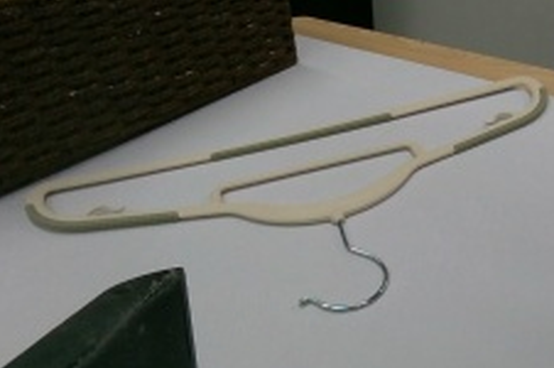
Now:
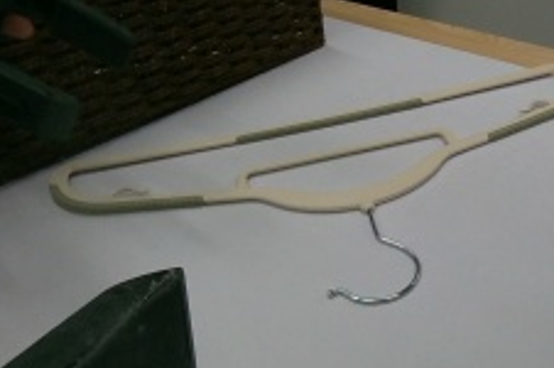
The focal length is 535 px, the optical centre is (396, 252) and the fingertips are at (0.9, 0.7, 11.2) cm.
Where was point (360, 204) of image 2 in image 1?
[330, 216]
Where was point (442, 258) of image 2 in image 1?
[412, 266]
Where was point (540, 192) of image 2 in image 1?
[503, 200]
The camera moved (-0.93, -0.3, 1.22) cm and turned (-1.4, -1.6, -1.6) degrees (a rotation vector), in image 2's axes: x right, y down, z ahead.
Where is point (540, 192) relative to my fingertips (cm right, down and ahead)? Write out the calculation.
Match in image 1: (503, 200)
Lens distortion: small
With the camera's turn undone = (503, 200) rotated by (1.4, 1.6, 1.6) degrees = (521, 190)
Disparity in x = 521 − 540 = -19 px
Pixels from centre = 521 − 396 = 125 px
Depth = (focal length × move right − pixels from centre × move ahead) ÷ disparity = (535 × (-0.93) − 125 × 1.22) ÷ (-19) = (-497.55 − 152.5) ÷ (-19) = -650.05 ÷ (-19) = 34.2 cm
Right of the camera = (x − centre x) × depth ÷ focal length = (540 − 396) × 34.2 ÷ 535 = 9.2 cm
Down from the camera = (y − centre y) × depth ÷ focal length = (192 − 252) × 34.2 ÷ 535 = -3.8 cm
From the fingertips = (right, down, depth) − fingertips = (9.2, -3.8, 34.2) − (0.9, 0.7, 11.2) = (8.3, -4.5, 23.0) cm
If I closed now, would that point be between the fingertips? no
